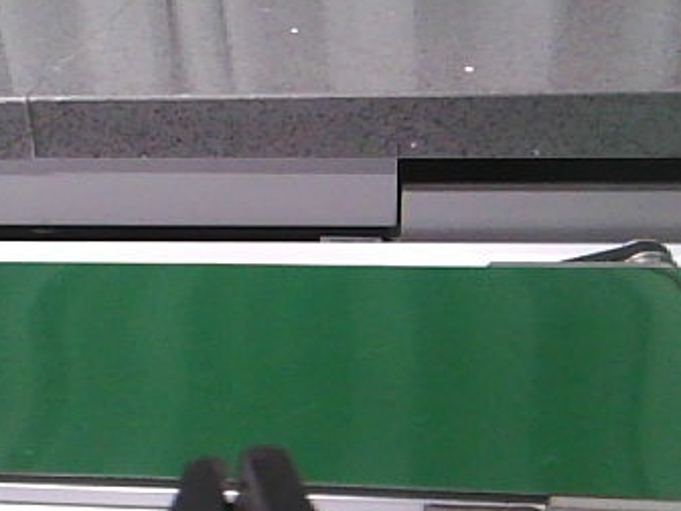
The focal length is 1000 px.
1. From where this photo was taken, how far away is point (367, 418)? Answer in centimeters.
Around 33.3 centimeters.
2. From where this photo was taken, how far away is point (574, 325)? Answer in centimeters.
Around 39.1 centimeters.
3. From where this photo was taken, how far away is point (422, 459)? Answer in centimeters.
Around 31.4 centimeters.
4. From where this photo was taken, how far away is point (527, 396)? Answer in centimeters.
Around 34.6 centimeters.
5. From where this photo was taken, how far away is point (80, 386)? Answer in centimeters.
Around 34.8 centimeters.
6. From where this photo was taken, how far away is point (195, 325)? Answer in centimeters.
Around 38.7 centimeters.
